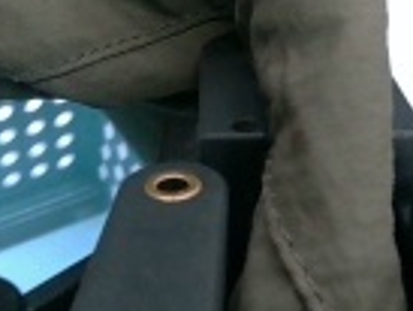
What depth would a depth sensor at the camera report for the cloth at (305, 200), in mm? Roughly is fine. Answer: 78 mm
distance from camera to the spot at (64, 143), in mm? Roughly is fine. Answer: 348 mm
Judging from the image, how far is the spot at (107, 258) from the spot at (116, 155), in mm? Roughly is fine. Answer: 284 mm
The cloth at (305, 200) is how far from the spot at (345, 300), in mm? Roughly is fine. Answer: 12 mm
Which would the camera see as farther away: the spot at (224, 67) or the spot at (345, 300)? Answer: the spot at (224, 67)
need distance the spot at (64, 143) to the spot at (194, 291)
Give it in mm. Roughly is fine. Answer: 296 mm
